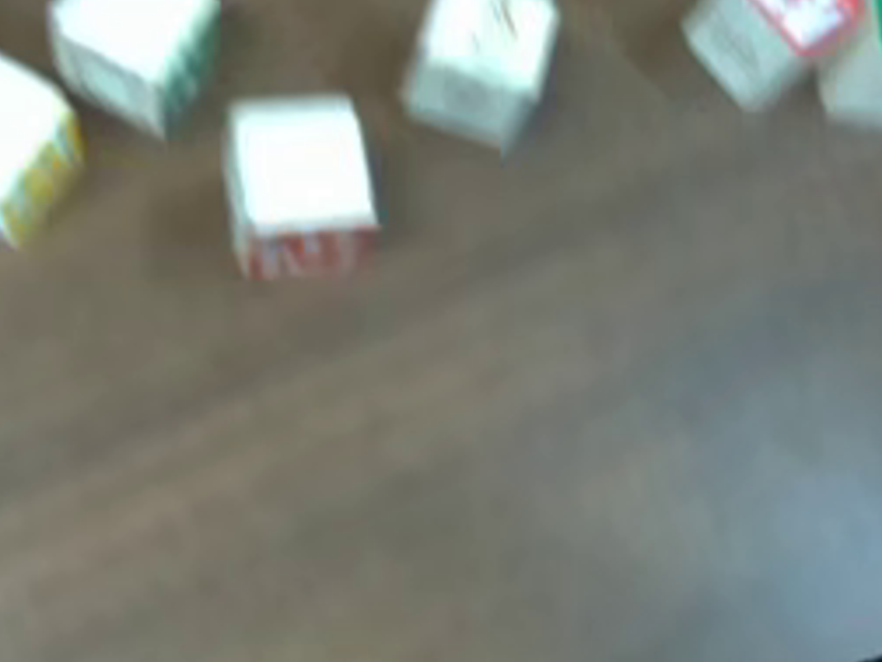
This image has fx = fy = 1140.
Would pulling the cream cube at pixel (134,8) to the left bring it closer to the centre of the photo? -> no
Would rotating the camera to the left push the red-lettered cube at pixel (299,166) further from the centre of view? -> no
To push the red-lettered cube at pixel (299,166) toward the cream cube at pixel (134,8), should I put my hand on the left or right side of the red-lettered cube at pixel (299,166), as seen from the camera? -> right
